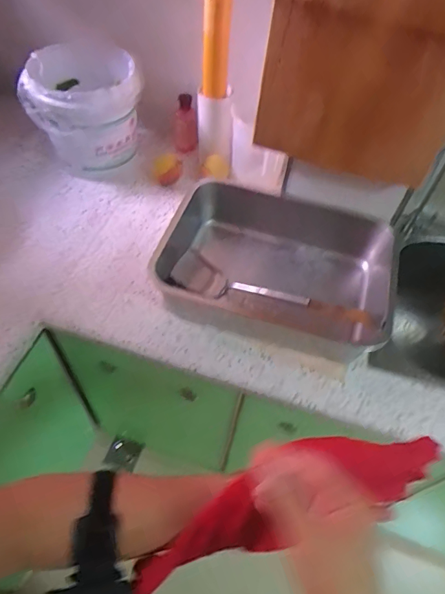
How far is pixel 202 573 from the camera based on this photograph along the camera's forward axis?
110.8 cm

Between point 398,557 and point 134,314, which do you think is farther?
point 398,557

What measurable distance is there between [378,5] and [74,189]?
0.638 m

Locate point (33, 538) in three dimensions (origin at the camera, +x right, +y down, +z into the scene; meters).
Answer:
(-0.156, 0.199, 0.344)

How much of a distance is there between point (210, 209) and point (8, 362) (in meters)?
0.453

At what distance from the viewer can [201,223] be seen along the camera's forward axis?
853 millimetres

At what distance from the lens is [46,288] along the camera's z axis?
74.5 cm

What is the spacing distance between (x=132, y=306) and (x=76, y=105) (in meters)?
0.373

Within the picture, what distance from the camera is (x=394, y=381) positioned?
682mm

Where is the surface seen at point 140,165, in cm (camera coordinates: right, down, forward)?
(-18.2, -29.1, 93.0)

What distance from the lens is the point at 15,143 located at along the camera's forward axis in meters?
0.939

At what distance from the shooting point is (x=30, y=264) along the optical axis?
0.762m

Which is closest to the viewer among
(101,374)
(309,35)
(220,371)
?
(309,35)

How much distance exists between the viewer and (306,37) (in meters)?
0.546

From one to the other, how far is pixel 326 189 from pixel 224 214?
8.13 inches

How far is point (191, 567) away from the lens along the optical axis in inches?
43.75

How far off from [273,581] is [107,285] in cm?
88.5

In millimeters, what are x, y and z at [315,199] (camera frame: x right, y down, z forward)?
(177, -184, 791)

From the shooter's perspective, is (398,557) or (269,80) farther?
(398,557)

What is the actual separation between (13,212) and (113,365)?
14.32 inches

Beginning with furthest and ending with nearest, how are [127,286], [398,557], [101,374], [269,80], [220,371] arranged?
1. [398,557]
2. [101,374]
3. [127,286]
4. [220,371]
5. [269,80]

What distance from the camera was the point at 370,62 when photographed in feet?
1.769

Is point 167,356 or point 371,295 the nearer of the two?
point 167,356
